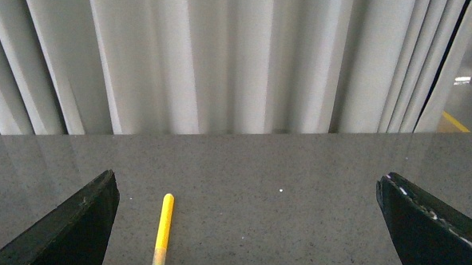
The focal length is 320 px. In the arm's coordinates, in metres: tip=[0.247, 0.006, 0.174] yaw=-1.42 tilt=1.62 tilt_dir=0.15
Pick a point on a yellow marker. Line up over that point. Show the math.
Yellow marker: pixel (164, 229)
Going straight down, the gripper lands: below the image
Offset right in the image ≈ -0.091 m
Offset up in the image ≈ 0.237 m
Image right, in the arm's axes = (cos(yaw), sin(yaw)) = (cos(-1.42), sin(-1.42)) = (0.150, -0.989)
Image up, in the arm's axes = (-sin(yaw), cos(yaw)) = (0.989, 0.150)
Move = offset right × image right + offset up × image up = -0.091 × (0.150, -0.989) + 0.237 × (0.989, 0.150) = (0.221, 0.126) m
Goal = tip + move = (0.247, 0.006) + (0.221, 0.126) = (0.468, 0.132) m
Length of the move = √(0.221² + 0.126²) = 0.254 m
Lined up already (within 0.02 m)? 0.254 ≥ 0.02, so no
